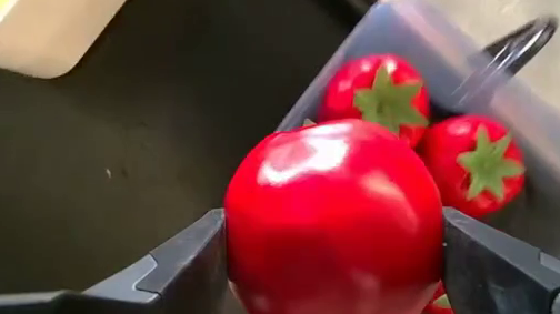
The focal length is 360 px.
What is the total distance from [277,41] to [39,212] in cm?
20.1

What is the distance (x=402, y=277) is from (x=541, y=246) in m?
0.19

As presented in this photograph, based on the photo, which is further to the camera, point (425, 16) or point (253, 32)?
point (253, 32)

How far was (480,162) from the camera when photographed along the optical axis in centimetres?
20.3

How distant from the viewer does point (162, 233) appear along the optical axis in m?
0.25

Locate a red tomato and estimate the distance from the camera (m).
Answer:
(332,229), 0.086 m

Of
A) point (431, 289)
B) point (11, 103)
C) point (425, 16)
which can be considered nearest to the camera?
point (431, 289)

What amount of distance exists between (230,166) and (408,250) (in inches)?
7.32

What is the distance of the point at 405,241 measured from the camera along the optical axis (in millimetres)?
87

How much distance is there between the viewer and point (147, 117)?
25.9cm

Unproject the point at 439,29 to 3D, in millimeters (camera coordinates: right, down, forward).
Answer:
(90, -72, 196)

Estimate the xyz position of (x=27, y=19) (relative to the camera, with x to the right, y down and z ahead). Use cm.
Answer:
(-12.5, -6.8, 18.8)

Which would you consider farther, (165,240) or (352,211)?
(165,240)

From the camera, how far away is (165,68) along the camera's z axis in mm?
262

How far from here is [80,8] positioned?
0.22 metres

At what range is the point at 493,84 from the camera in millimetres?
196

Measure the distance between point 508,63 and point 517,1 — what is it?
50.30 inches

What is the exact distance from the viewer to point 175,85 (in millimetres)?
261
